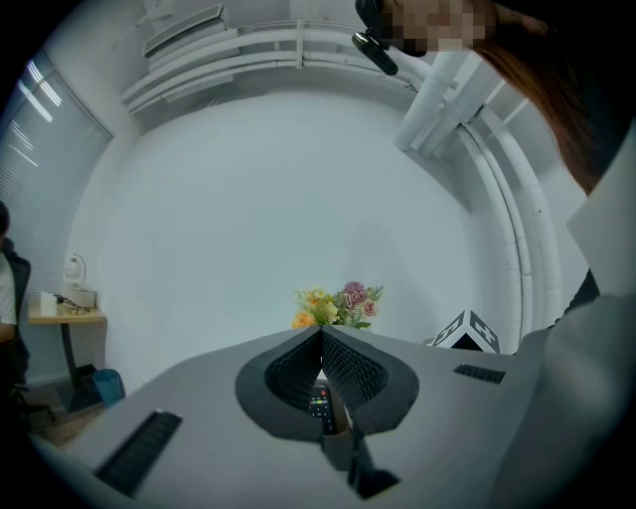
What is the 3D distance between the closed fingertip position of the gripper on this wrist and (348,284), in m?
0.29

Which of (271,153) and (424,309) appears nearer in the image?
(424,309)

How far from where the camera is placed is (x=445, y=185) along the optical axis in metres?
0.78

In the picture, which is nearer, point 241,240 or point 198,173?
point 241,240

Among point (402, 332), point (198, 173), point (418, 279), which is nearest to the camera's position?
point (402, 332)

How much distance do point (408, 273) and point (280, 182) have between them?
29.99 inches

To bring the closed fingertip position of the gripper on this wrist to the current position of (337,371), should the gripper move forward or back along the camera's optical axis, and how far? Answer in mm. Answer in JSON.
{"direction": "back", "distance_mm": 34}

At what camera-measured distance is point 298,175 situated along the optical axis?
2.337 feet

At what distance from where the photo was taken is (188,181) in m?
0.68

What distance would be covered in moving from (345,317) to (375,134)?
1.13 m

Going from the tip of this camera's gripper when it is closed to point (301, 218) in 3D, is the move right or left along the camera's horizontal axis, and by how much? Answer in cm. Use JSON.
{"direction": "left", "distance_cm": 8.3}

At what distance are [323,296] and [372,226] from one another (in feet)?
1.49

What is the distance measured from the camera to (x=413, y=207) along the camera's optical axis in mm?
715

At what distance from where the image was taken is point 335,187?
708 mm

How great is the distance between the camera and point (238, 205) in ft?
2.17

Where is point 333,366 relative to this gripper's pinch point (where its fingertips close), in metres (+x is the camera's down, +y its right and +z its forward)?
(0.017, 0.001, -0.030)

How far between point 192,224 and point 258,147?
57.4cm

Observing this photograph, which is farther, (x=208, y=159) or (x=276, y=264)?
(x=208, y=159)

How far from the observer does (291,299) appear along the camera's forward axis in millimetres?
581

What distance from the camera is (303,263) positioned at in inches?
24.27

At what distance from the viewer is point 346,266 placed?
2.047 feet

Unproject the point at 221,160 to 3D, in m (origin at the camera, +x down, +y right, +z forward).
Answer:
(-0.554, -0.581, 0.721)

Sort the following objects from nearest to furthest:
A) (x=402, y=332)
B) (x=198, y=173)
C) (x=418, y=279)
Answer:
(x=402, y=332), (x=418, y=279), (x=198, y=173)

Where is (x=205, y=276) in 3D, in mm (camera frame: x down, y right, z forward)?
(108, -509, 578)

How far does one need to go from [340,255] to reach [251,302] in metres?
0.42

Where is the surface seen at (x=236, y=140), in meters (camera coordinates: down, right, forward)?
(-0.727, -0.531, 0.762)

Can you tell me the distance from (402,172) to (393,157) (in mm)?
125
